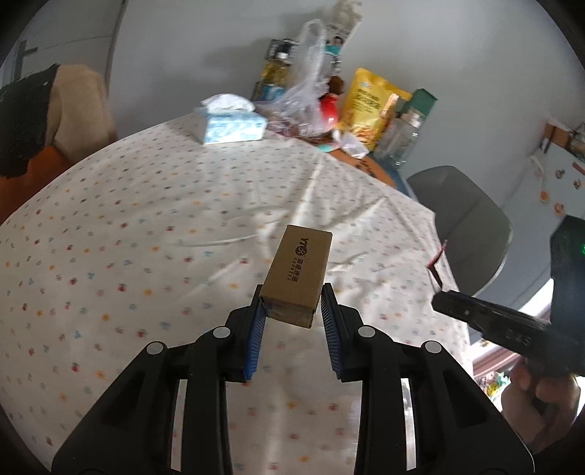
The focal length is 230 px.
Operator: Range to the blue tissue box located at (234,126)? Measure in mm. No need to be exact.
Robot: That's 390 mm.
Operator: From the camera's point of view, is the grey chair located at (464,219) more than 320 mm away?
Robot: Yes.
Operator: Note to self: check how much farther the point at (408,92) is from the camera than the point at (470,249). Measure in mm. No need to be exact.
Robot: by 138 mm
Operator: Estimate how far from the lens the point at (315,68) is. Measure in mm. No need to be exact.
Robot: It's about 498 mm away.
Operator: From the camera's point of view, is the point at (204,87) or the point at (237,163) farther away?
Robot: My answer is the point at (204,87).
Operator: Tell me the distance from the camera to the point at (397,247). Measure in mm. No need to be exact.
Robot: It's 354 mm away.
Operator: At what distance from the camera does the point at (276,417) appear? Measure in mm. No need to be exact.
Robot: It's 126 mm away.
Operator: How much is the distance from the grey chair located at (464,219) to the point at (470,249)? Measure in mm. No need to be exact.
Robot: That's roughly 115 mm.
